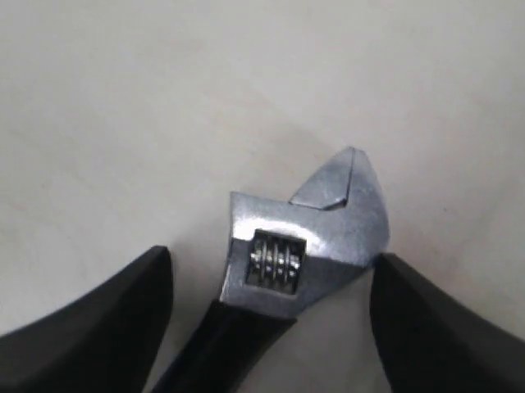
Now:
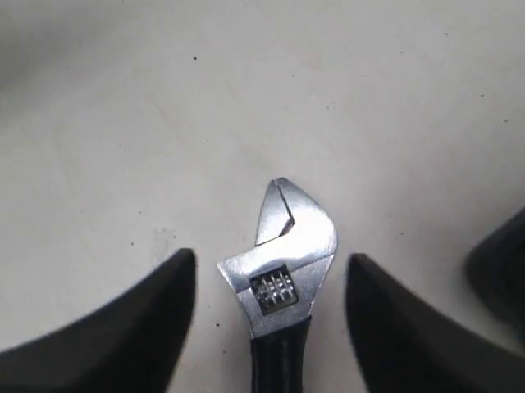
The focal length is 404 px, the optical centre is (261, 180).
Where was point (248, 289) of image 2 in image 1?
moved
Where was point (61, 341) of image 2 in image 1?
on the gripper
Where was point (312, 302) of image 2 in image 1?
moved
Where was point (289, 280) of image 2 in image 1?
moved
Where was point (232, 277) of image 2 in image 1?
moved
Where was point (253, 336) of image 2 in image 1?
moved
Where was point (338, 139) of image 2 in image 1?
out of view
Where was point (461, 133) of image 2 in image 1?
out of view
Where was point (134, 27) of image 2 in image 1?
out of view
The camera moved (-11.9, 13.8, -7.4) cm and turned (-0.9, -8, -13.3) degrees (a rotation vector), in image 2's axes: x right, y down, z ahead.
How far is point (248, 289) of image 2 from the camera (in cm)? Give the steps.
In image 1: it moved, so can't triangulate
Estimated depth ≈ 16.9 cm
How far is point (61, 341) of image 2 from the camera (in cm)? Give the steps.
In image 1: it moves with the camera, so can't triangulate
Estimated depth ≈ 6.7 cm
